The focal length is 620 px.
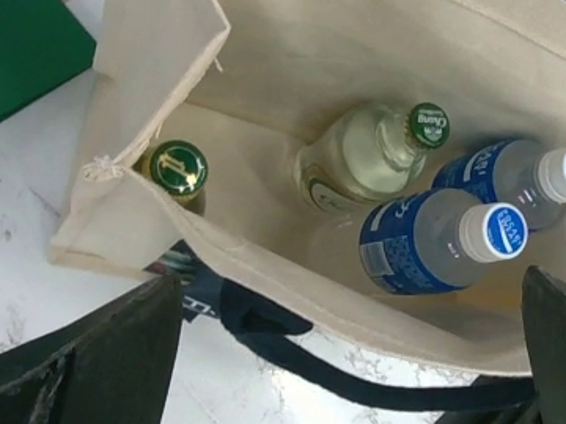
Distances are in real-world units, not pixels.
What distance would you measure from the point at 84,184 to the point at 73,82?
27.5cm

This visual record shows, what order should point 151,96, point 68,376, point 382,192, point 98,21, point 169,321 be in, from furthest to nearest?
point 98,21
point 382,192
point 151,96
point 169,321
point 68,376

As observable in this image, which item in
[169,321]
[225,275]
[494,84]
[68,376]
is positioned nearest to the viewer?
[68,376]

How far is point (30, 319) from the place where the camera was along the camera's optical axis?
428 millimetres

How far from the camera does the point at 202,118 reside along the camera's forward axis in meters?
0.479

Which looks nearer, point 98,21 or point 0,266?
point 0,266

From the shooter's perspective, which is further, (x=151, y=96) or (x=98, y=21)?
(x=98, y=21)

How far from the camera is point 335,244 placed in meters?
0.467

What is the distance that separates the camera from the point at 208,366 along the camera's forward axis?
1.503 ft

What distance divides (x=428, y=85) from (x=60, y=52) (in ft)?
0.818

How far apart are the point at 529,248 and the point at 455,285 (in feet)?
0.335

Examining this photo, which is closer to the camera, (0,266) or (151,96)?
(151,96)

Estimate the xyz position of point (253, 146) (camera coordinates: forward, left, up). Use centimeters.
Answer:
(48.9, 2.2, 5.1)

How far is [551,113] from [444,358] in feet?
0.585

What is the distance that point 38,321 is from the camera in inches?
16.89

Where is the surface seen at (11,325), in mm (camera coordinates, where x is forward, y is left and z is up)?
(424, 176, -74)

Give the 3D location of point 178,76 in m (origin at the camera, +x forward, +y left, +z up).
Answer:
(0.227, 0.037, 0.049)

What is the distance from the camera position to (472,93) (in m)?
0.359

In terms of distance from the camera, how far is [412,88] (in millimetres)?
381

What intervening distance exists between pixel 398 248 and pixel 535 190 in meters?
0.090

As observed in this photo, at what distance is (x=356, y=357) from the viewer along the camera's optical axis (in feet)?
1.621

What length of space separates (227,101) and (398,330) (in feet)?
0.842

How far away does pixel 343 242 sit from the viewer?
17.63 inches
